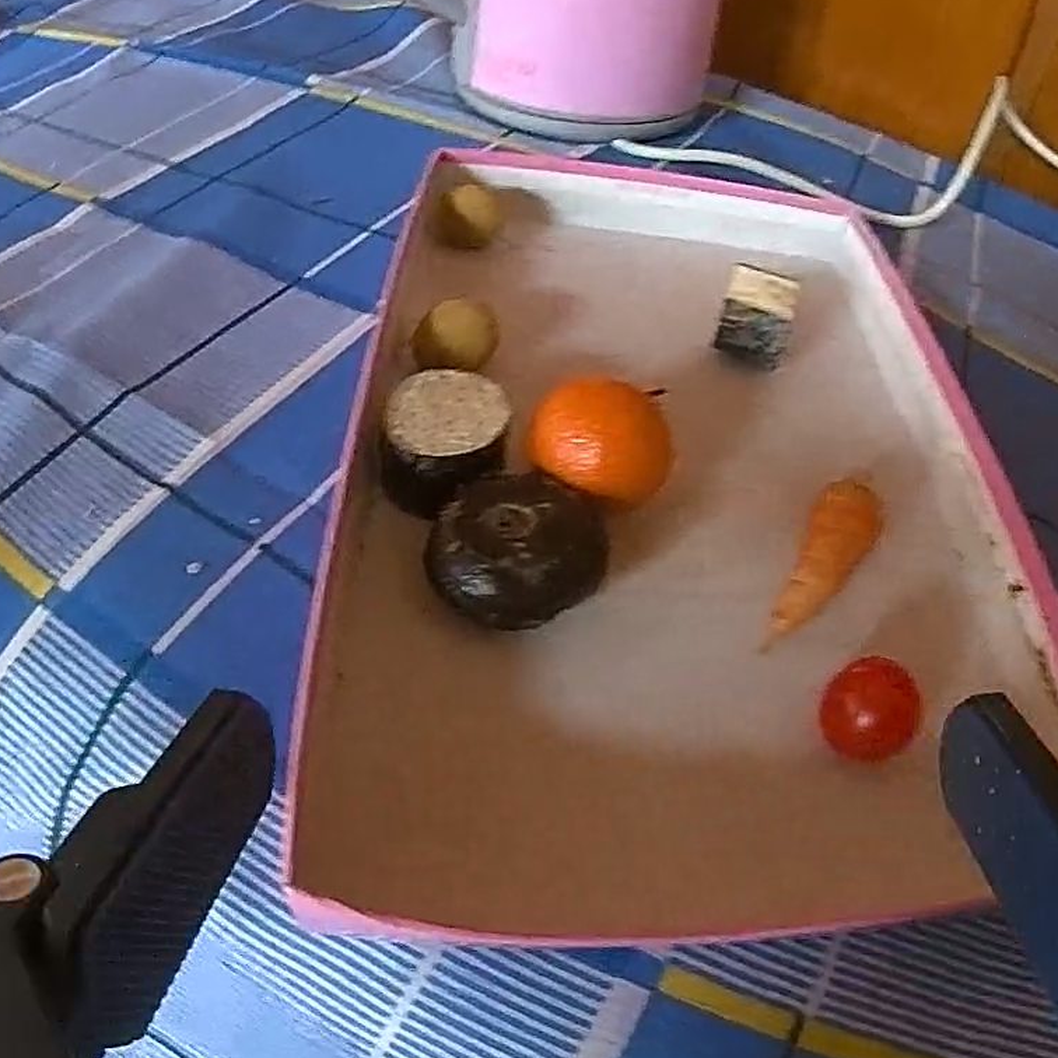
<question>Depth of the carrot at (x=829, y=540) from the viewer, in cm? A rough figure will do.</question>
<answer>23 centimeters.</answer>
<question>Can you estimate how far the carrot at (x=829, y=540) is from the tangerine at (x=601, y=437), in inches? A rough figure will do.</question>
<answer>3 inches.</answer>
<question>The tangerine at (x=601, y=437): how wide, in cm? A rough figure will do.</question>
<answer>4 centimeters.</answer>
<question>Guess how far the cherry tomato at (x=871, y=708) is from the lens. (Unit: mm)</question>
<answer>186 millimeters.</answer>
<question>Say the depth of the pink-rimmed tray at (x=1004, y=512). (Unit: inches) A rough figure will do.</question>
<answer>9 inches.</answer>
